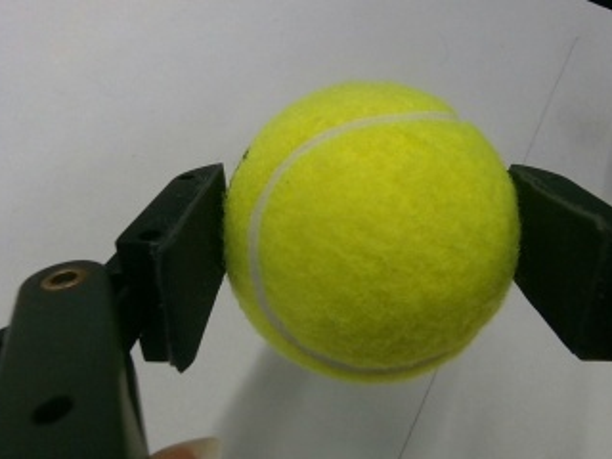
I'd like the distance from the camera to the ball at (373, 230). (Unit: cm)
Approximately 7.7cm.
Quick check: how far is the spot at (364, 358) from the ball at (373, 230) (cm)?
Approximately 2.8cm.
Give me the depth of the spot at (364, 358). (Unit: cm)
Approximately 8.6cm.
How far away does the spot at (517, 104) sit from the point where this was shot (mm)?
Approximately 247mm.
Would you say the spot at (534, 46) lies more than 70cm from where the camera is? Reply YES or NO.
NO.
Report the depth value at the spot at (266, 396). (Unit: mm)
Approximately 149mm.
